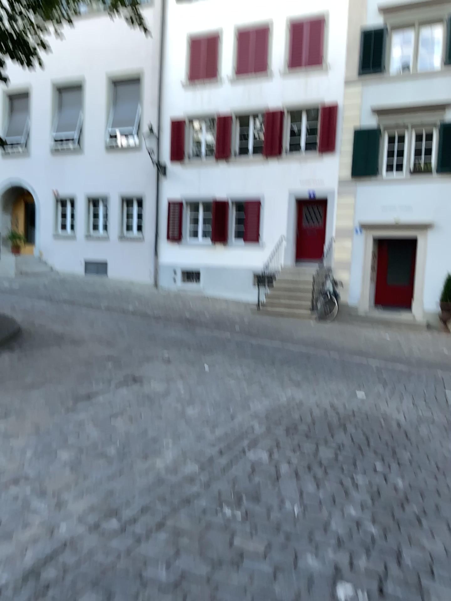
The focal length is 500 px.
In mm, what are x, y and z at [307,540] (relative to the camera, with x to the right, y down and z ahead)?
(421, 1246, 2535)

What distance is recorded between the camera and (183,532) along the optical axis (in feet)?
8.09

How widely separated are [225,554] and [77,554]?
0.66 m

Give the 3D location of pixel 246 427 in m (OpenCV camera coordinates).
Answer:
(0.19, 1.14, 4.27)

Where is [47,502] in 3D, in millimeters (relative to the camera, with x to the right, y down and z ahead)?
(-934, 1097, 2633)

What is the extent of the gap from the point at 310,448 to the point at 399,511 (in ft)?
3.35

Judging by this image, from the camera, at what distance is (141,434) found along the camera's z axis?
3.81 m

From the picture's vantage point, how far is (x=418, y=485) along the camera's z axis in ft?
11.1

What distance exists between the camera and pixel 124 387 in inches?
195

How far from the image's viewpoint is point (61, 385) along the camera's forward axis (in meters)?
4.77

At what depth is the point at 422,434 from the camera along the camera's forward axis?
4562 millimetres

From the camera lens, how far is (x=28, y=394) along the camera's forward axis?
440cm

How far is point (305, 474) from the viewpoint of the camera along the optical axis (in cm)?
339

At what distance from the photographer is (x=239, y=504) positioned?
2838 millimetres

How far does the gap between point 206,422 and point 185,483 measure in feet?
4.10

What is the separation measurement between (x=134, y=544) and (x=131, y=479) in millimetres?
717
